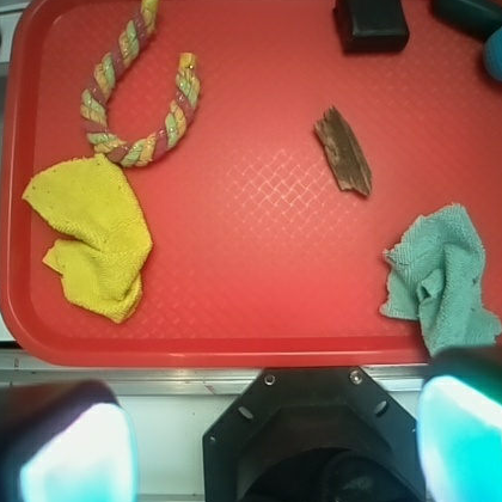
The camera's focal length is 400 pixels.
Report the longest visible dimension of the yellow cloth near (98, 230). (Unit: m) 0.121 m
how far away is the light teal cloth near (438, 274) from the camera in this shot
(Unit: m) 0.277 m
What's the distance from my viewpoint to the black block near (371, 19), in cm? 27.8 cm
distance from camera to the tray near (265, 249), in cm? 28.4 cm
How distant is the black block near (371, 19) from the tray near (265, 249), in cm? 18.4 cm
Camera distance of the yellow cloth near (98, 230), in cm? 26.9 cm
